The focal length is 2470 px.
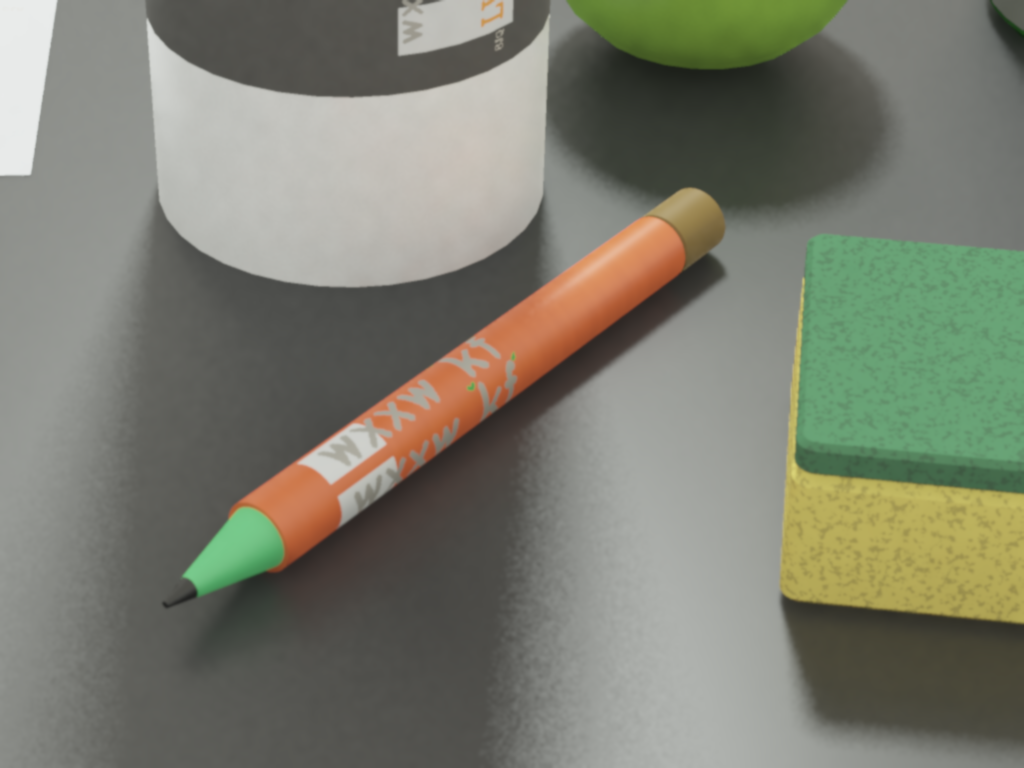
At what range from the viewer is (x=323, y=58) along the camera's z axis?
431 millimetres

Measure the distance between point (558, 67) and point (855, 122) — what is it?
0.213 feet

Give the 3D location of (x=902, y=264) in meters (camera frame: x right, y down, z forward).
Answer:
(0.065, -0.020, 0.410)

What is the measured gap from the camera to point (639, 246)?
17.70 inches

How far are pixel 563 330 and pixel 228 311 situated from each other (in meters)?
0.064

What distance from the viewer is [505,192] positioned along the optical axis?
1.523 ft

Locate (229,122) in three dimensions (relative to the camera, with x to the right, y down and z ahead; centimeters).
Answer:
(-5.1, -4.7, 44.5)

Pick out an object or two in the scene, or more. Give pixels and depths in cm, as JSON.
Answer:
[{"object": "marker", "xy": [452, 396], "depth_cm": 41.3}]

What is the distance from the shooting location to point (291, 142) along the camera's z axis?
1.449ft

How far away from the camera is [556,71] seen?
52.8 cm

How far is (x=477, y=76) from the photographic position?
1.454 feet

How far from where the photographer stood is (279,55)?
43.2 centimetres

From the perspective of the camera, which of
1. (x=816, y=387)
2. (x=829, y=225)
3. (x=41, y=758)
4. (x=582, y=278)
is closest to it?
(x=41, y=758)

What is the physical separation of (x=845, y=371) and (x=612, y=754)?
71 millimetres

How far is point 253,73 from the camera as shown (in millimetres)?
436

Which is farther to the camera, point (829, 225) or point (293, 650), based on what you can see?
point (829, 225)

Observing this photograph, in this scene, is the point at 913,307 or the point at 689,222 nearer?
the point at 913,307

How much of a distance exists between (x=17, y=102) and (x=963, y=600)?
234 mm
